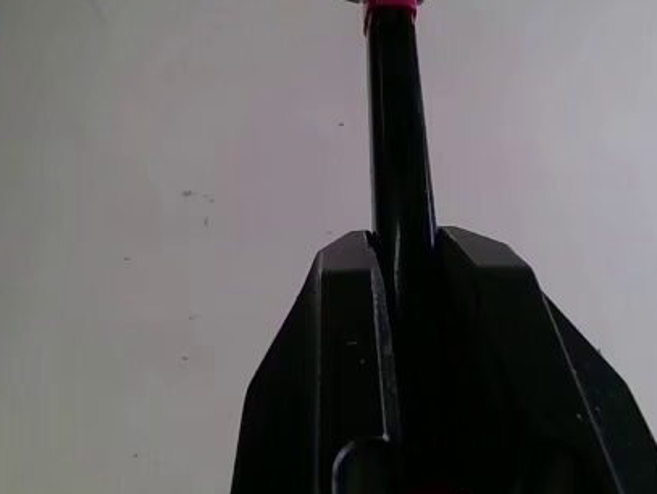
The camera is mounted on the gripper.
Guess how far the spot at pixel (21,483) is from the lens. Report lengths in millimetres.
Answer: 152
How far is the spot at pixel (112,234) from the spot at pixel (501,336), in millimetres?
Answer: 140
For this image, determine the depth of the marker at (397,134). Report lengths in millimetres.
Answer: 98
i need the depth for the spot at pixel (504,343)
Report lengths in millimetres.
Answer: 66
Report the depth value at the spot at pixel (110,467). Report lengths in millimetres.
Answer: 160
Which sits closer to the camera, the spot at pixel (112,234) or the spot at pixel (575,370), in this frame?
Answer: spot at pixel (575,370)
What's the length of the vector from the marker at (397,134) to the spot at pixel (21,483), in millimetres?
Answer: 125
